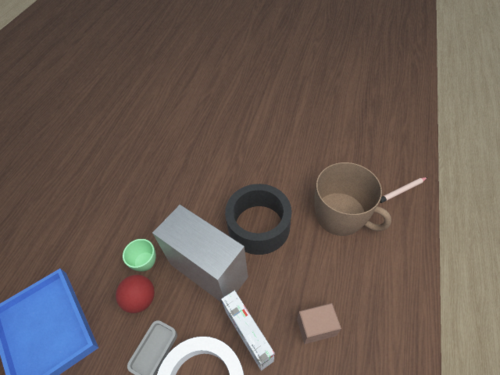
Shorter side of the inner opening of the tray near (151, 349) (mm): 30 mm
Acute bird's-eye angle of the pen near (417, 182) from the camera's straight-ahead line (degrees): 67 deg
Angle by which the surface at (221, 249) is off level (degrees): 0 deg
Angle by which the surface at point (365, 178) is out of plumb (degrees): 2 deg
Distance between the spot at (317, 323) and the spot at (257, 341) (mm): 81 mm
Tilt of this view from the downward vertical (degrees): 35 deg
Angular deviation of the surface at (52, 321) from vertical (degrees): 90 deg
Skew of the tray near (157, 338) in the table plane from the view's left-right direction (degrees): 64 deg
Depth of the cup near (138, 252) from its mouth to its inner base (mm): 31 mm
